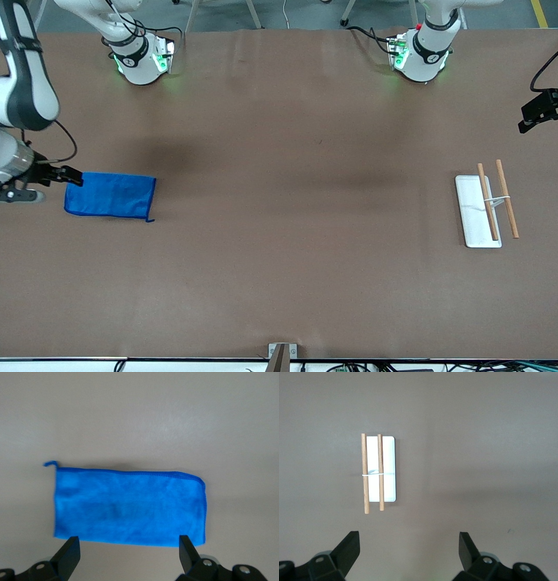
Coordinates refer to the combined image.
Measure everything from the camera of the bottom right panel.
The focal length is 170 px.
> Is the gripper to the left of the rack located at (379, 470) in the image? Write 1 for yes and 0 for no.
0
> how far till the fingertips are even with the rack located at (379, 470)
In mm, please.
About 380 mm.
